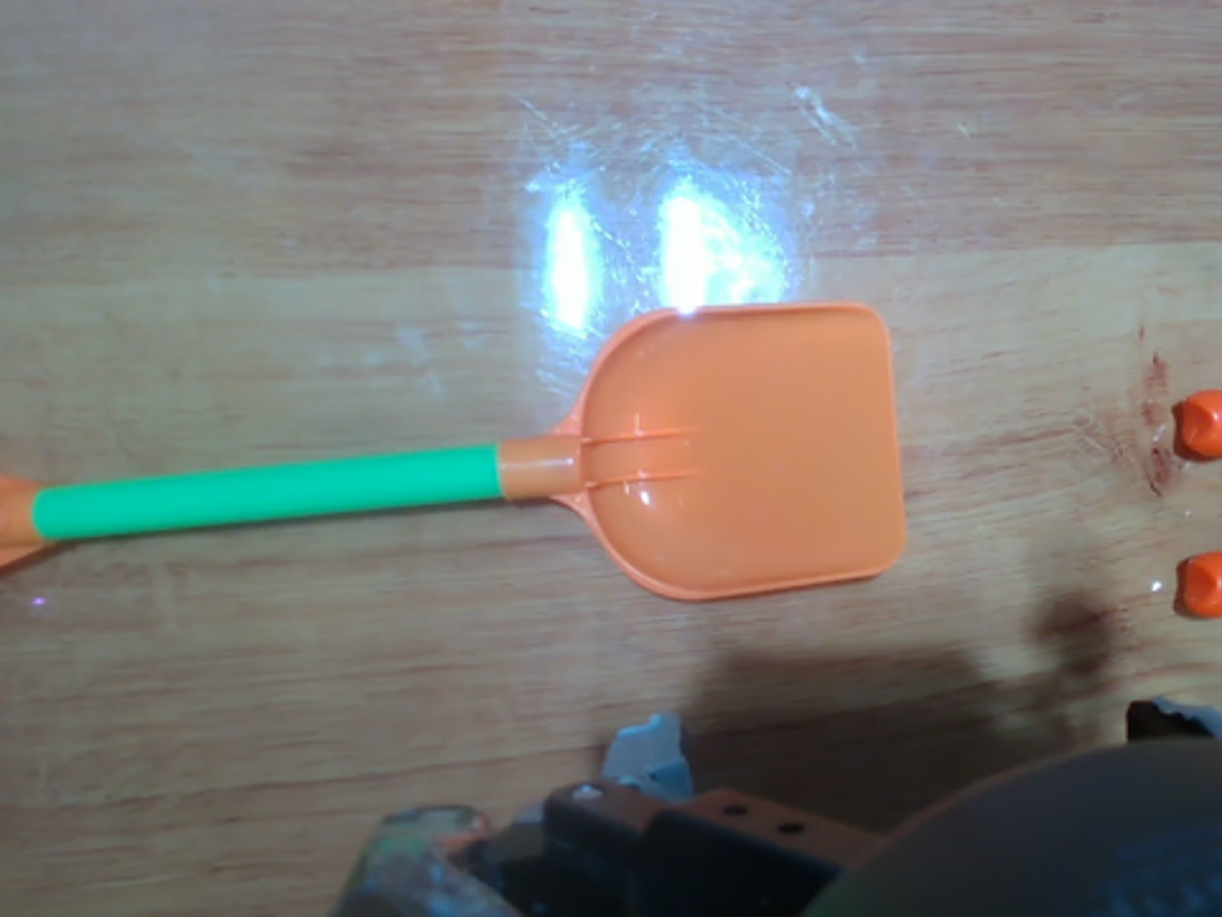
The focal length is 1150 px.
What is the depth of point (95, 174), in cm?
42.5
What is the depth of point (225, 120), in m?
0.424
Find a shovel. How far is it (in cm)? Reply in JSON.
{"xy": [719, 454], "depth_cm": 41.0}
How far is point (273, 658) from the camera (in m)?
0.430
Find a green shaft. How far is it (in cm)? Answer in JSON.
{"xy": [446, 475], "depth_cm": 39.4}
